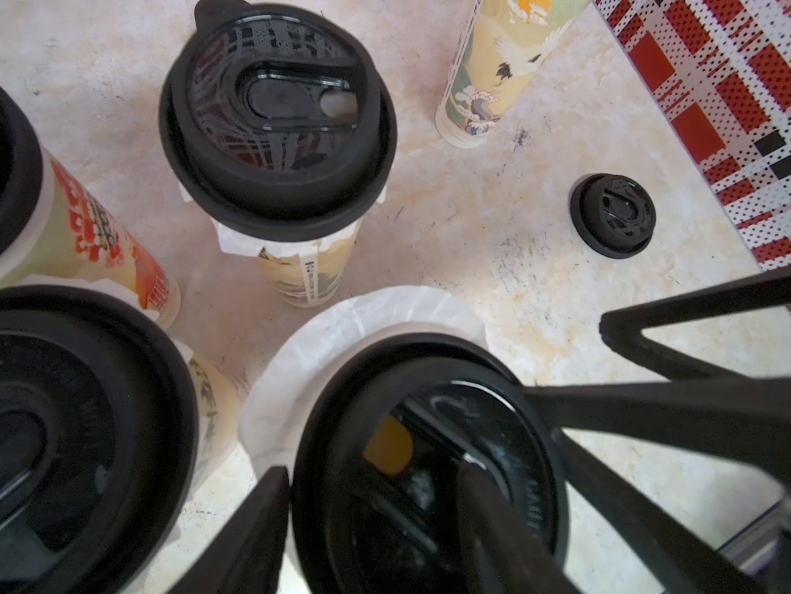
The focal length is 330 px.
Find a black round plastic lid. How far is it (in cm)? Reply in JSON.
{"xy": [611, 205], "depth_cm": 34.1}
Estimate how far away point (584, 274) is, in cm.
33.7
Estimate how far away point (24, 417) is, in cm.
8.5
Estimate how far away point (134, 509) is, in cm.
8.7
